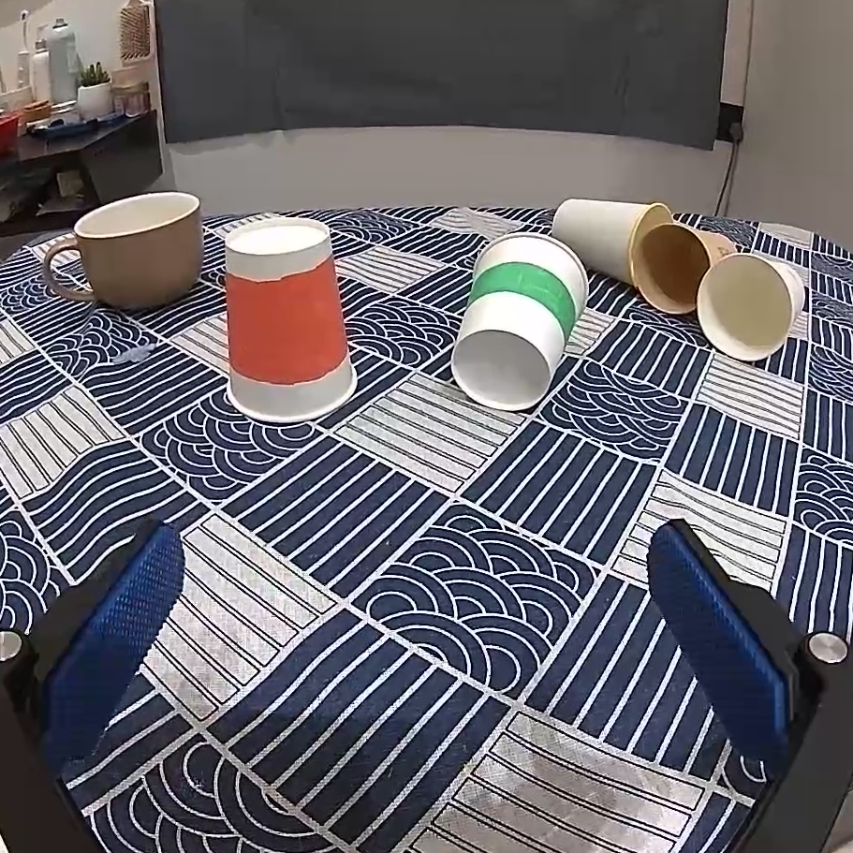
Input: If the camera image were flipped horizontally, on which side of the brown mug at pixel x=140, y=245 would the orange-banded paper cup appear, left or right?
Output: Left
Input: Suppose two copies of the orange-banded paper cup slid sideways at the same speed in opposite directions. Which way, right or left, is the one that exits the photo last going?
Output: Right
